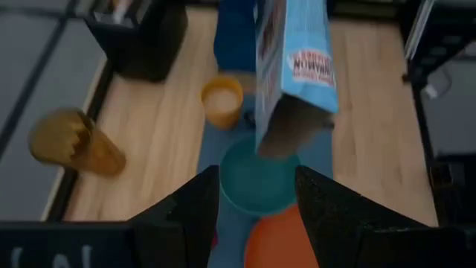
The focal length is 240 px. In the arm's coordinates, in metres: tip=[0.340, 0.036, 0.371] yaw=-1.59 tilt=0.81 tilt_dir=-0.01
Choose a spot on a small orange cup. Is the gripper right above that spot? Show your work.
Small orange cup: at (222, 100)
Spot straight below the gripper: (246, 236)
Gap right in the image ≈ -0.047 m
Gap up in the image ≈ 0.235 m
Image right, in the arm's axes = (cos(yaw), sin(yaw)) = (cos(-1.59), sin(-1.59)) = (-0.019, -1.000)
Image up, in the arm's axes = (-sin(yaw), cos(yaw)) = (1.000, -0.019)
Move = gap right · image right + gap up · image up = -0.047 · (-0.019, -1.000) + 0.235 · (1.000, -0.019) = (0.236, 0.043) m
Goal = tip + move = (0.340, 0.036) + (0.236, 0.043) = (0.576, 0.079) m
Length of the move = √(0.236² + 0.043²) = 0.240 m
Lined up (within 0.02 m)? 0.240 ≥ 0.02, so no
